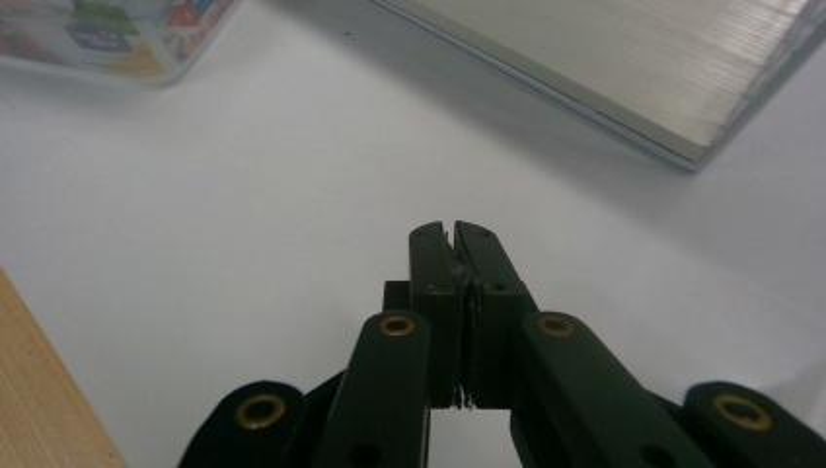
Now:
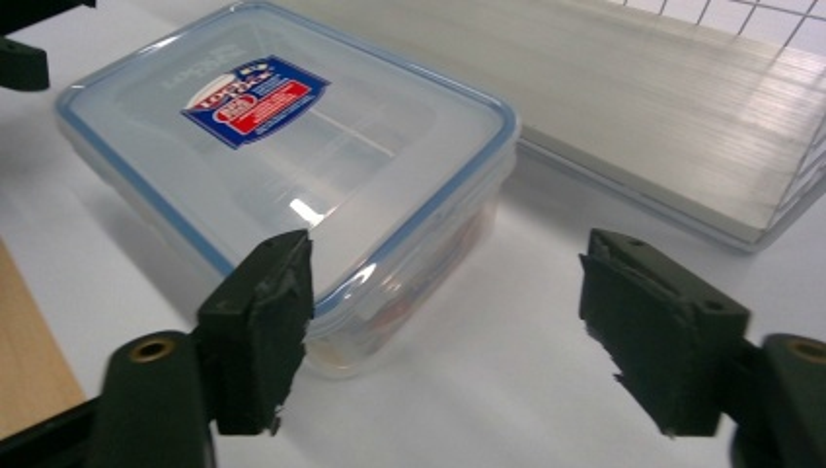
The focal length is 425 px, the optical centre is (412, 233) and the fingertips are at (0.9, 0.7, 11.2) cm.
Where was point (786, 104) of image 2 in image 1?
[749, 26]
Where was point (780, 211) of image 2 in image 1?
[724, 129]
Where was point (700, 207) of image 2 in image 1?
[650, 124]
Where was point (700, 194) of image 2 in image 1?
[653, 112]
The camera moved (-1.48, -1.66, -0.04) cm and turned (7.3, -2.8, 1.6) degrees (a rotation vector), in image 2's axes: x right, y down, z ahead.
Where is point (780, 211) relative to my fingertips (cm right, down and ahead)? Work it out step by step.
Same point in image 1: (724, 129)
Lens distortion: small
Corrected for the turn = (724, 129) rotated by (-7.3, 2.8, -1.6) degrees = (747, 173)
Disparity in y = 173 − 211 = -38 px
Pixels from centre = 173 − 233 = -60 px
Depth = (focal length × move down − pixels from centre × move ahead) / disparity = (425 × (-1.66) − (-60) × (-0.04)) / (-38) = (-705.5 − 2.4) / (-38) = -707.9 / (-38) = 18.6 cm
Right of the camera ≈ 16.3 cm
Down from the camera ≈ -1.0 cm
From the fingertips = (right, down, depth) − fingertips = (16.3, -1.0, 18.6) − (0.9, 0.7, 11.2) = (15.4, -1.7, 7.4) cm
Between the fingers? no
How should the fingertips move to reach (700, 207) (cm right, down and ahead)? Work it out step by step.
Same point in image 1: (650, 124)
Lens distortion: small
Corrected for the turn = (650, 124) rotated by (-7.3, 2.8, -1.6) degrees = (669, 171)
Disparity in y = 171 − 207 = -36 px
Pixels from centre = 171 − 233 = -62 px
Depth = (focal length × move down − pixels from centre × move ahead) / disparity = (425 × (-1.66) − (-62) × (-0.04)) / (-36) = (-705.5 − 2.48) / (-36) = -707.98 / (-36) = 19.7 cm
Right of the camera ≈ 13.5 cm
Down from the camera ≈ -1.2 cm
From the fingertips = (right, down, depth) − fingertips = (13.5, -1.2, 19.7) − (0.9, 0.7, 11.2) = (12.6, -1.9, 8.5) cm
Between the fingers? no
